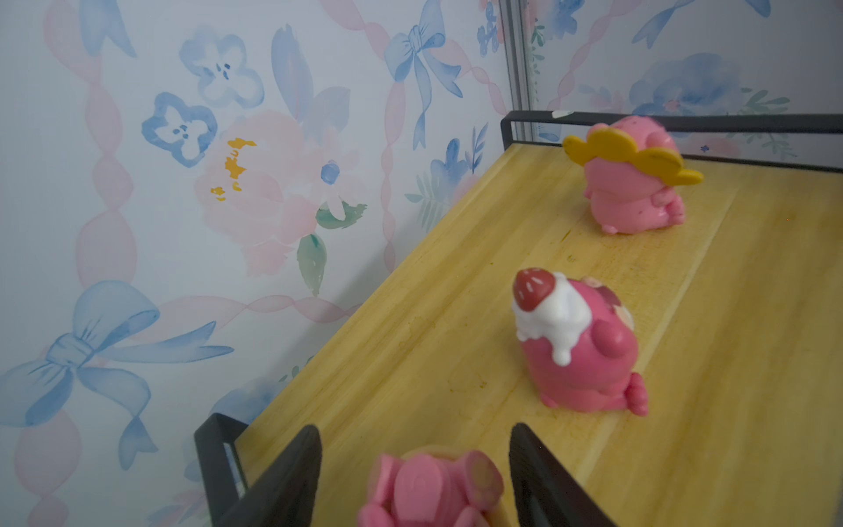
Relative to where the jaws point in the wrist view, the pink toy @ (429, 489) is 0.01 m down.
The pink toy @ (429, 489) sits 0.09 m from the camera.
